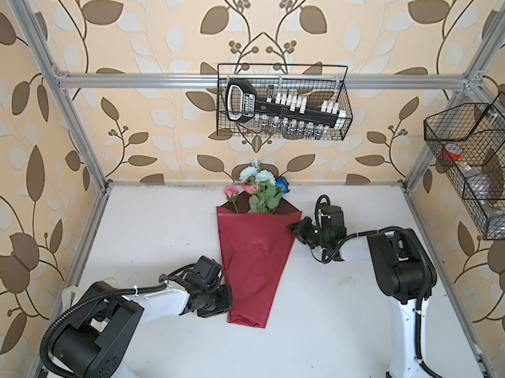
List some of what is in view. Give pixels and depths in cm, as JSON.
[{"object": "black tool in basket", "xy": [243, 103], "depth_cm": 87.7}]
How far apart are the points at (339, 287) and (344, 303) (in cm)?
4.8
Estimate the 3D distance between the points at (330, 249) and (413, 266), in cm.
26.4
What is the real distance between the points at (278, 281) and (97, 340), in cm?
59.1
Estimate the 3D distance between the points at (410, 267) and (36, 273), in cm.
92.6
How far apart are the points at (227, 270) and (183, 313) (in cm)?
31.5
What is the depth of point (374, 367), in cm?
83.5
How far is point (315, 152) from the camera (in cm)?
116.4
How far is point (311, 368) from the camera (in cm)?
82.4
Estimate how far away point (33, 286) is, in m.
0.86
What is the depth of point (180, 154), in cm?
116.1
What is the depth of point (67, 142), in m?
1.07
